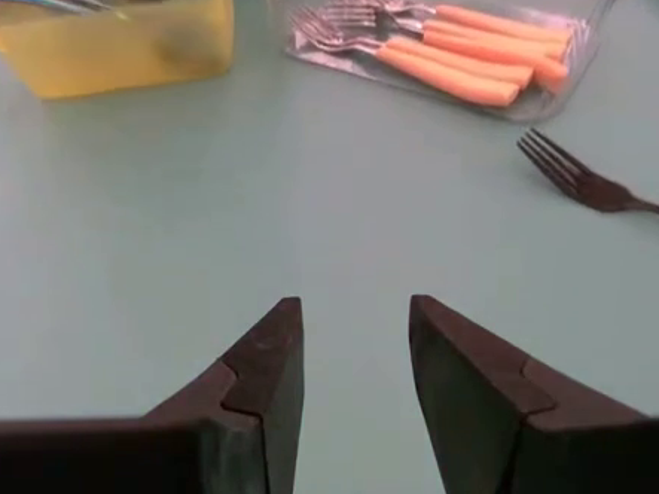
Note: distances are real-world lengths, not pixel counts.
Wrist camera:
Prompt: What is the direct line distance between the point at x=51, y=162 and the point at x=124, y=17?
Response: 0.117 m

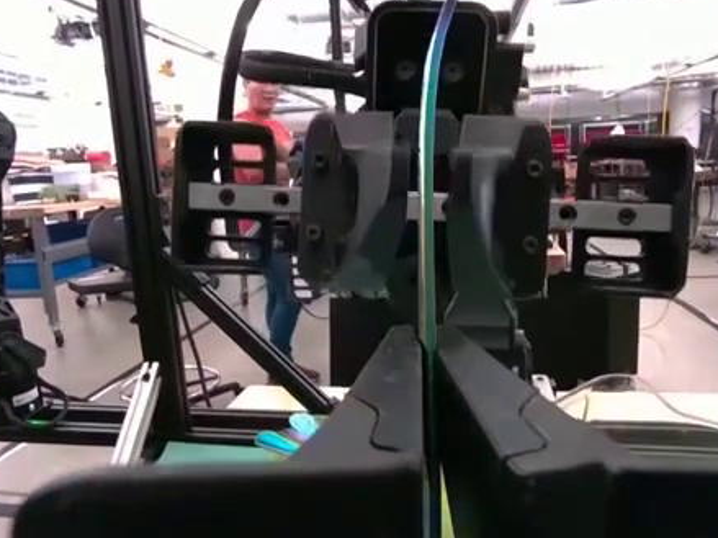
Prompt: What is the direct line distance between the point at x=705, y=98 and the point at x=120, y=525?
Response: 6.213 m

